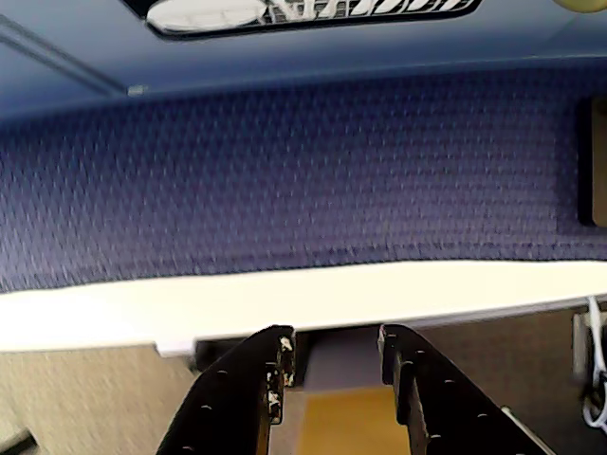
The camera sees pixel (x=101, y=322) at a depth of 32 centimetres.
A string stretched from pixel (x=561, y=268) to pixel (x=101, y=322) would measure 24 centimetres.
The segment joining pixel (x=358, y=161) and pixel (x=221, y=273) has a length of 9 centimetres.
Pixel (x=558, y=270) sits 32 centimetres from the camera.
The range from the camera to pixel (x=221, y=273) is 31 centimetres.
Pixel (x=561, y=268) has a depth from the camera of 32 centimetres.
